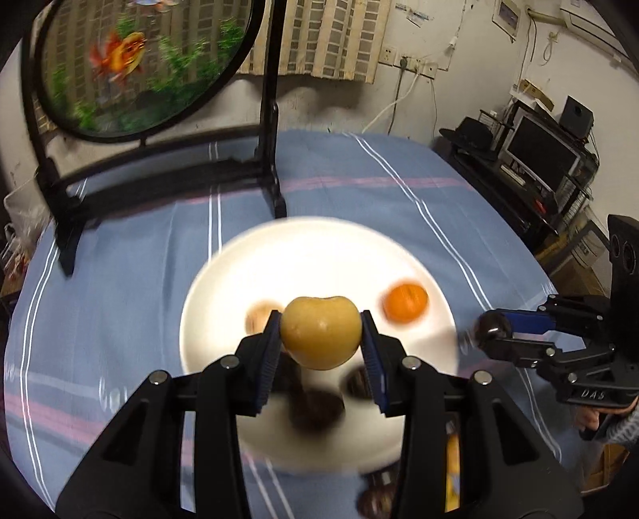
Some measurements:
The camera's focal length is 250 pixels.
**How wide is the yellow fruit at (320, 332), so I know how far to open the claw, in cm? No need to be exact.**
Looks like 4 centimetres.

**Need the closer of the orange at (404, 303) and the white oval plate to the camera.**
Should be the orange.

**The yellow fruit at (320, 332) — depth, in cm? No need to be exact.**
Roughly 10 centimetres.

